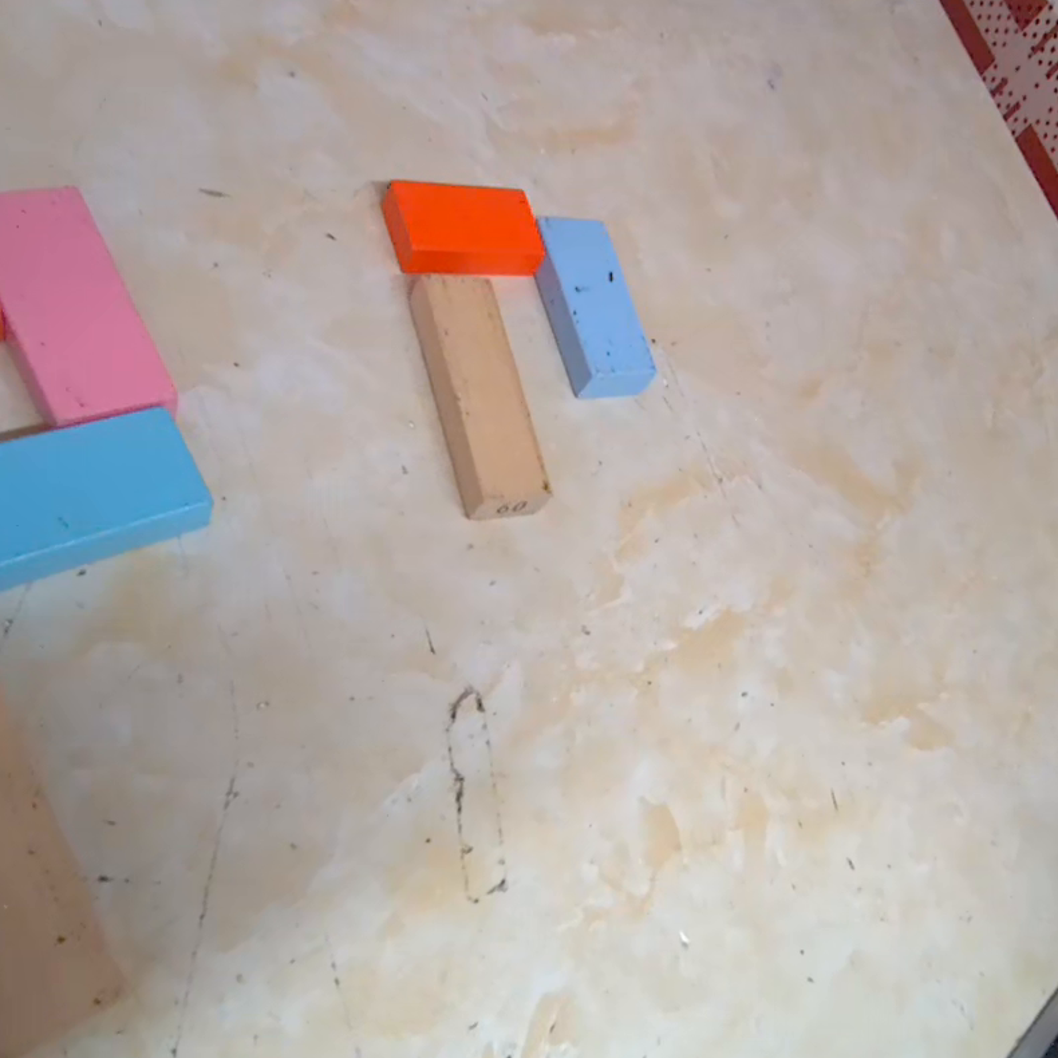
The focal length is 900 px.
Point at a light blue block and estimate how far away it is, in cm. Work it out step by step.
Pixel: (27, 508)
Endpoints: (38, 432), (80, 565)
Size in pixels = sqrt((80 - 38)**2 + (565 - 432)**2) = 139 px
Physical size ~ 3.1 cm
Distance = focal length * physical size / size in pixels = 900 * 3.1 / 139 = 20.1 cm
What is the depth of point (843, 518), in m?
0.376
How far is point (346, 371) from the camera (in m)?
0.279
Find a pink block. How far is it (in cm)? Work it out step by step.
Pixel: (81, 340)
Endpoints: (12, 192), (114, 414)
Size in pixels = sqrt((114 - 12)**2 + (414 - 192)**2) = 244 px
Physical size ~ 6.0 cm
Distance = focal length * physical size / size in pixels = 900 * 6.0 / 244 = 22.1 cm
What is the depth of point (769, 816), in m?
0.310
